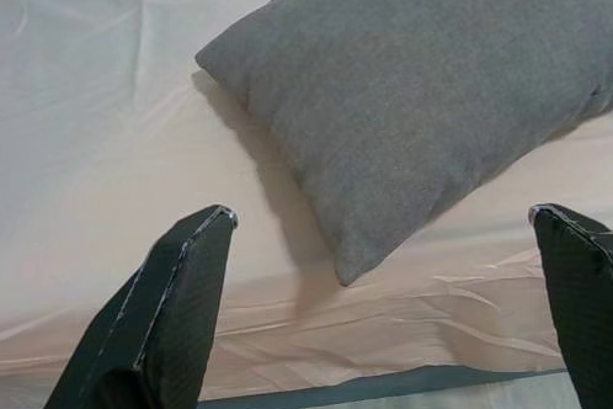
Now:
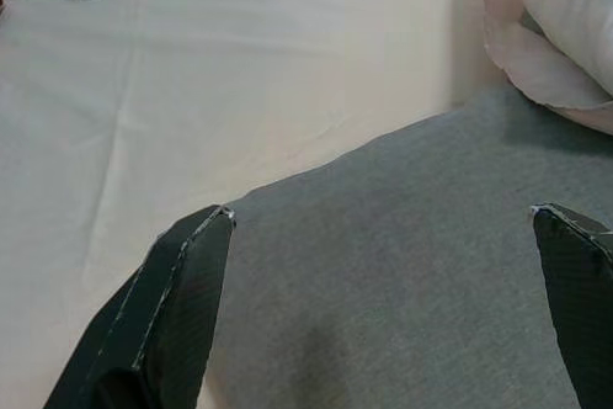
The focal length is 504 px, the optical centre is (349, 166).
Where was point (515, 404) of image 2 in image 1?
[479, 61]
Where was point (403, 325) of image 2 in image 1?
[396, 28]
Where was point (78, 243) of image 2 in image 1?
[124, 84]
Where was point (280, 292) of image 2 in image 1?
[303, 33]
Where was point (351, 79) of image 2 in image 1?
out of view
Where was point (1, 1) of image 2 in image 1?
out of view
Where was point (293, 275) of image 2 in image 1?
[312, 21]
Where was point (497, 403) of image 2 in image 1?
[467, 61]
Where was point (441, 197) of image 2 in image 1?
out of view
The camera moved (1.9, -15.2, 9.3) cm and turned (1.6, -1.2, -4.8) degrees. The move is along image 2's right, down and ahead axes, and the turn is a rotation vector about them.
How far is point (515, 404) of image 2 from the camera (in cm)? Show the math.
Match in image 1: (479, 61)
Lens distortion: small
With the camera's turn undone = (479, 61) rotated by (-1.6, 1.2, 4.8) degrees = (497, 87)
Disparity in y = 87 - 404 = -317 px
Pixels from centre = 87 - 166 = -79 px
Depth = (focal length × move down - pixels from centre × move ahead) / disparity = (504 × (-15.2) - (-79) × 9.3) / (-317) = (-7660.8 - (-734.7)) / (-317) = -6926.1 / (-317) = 21.8 cm
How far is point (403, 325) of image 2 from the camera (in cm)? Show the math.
Match in image 1: (396, 28)
Lens distortion: small
With the camera's turn undone = (396, 28) rotated by (-1.6, 1.2, 4.8) degrees = (417, 48)
Disparity in y = 48 - 325 = -277 px
Pixels from centre = 48 - 166 = -118 px
Depth = (focal length × move down - pixels from centre × move ahead) / disparity = (504 × (-15.2) - (-118) × 9.3) / (-277) = (-7660.8 - (-1097.4)) / (-277) = -6563.4 / (-277) = 23.7 cm
